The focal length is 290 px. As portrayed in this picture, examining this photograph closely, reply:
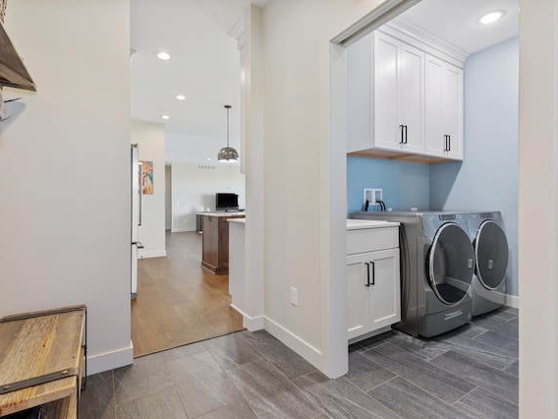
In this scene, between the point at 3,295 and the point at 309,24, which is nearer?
the point at 3,295

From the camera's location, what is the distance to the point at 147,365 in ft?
6.03

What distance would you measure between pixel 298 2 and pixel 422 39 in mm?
1398

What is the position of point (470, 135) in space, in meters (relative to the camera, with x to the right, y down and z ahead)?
(2.04, -0.79, 3.13)

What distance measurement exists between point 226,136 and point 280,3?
502cm

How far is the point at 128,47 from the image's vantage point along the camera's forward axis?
1797mm

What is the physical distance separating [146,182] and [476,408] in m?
5.50

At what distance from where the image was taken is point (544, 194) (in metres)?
0.89

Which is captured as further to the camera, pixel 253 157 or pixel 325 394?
pixel 253 157

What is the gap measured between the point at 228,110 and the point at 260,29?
106 inches

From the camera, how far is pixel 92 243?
5.63 feet

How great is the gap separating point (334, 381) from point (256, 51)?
8.03 ft

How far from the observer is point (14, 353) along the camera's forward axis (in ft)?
3.76

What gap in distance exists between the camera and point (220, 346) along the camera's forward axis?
2098 millimetres

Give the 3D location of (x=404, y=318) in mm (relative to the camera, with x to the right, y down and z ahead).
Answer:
(980, 853, 2287)

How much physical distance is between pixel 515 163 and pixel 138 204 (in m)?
3.94

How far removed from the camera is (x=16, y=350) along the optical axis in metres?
1.17

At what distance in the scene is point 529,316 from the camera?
3.03 feet

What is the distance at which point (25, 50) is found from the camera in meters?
1.56

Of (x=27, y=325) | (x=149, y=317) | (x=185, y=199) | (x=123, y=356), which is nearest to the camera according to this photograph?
(x=27, y=325)

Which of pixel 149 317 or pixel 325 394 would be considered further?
pixel 149 317

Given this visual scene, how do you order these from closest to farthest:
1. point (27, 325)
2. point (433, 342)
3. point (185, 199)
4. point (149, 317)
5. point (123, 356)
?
point (27, 325)
point (123, 356)
point (433, 342)
point (149, 317)
point (185, 199)

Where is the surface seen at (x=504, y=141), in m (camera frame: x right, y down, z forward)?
(2.21, -0.67, 2.88)
